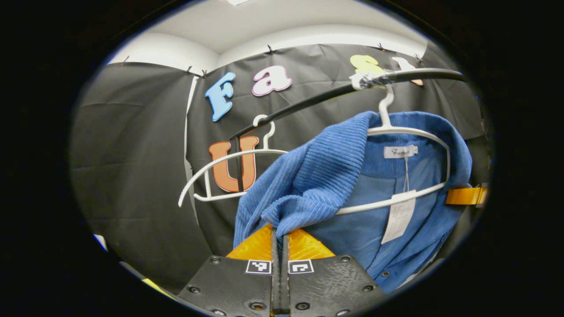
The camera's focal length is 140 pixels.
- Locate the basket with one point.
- This photo doesn't show any basket.
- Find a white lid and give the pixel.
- I can't spot any white lid.
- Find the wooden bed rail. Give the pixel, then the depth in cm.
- No wooden bed rail in view, so I can't say.
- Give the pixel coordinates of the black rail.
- (308, 101)
